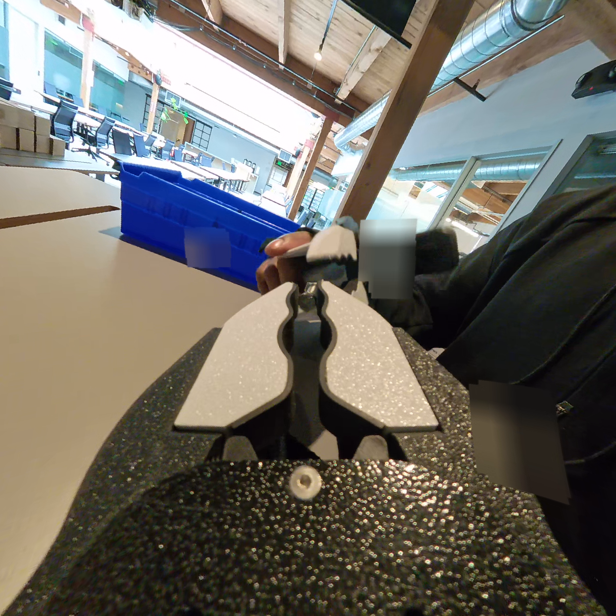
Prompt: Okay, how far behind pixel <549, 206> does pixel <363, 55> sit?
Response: 10.2 feet.

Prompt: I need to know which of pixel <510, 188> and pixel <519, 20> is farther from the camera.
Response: Pixel <510, 188>.

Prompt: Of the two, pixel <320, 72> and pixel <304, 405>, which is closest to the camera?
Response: Pixel <304, 405>.

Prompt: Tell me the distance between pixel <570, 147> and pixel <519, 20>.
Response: 3.0 feet.

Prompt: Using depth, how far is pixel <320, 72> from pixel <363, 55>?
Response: 5.9 feet.

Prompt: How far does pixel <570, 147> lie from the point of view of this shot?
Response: 6.0 feet.

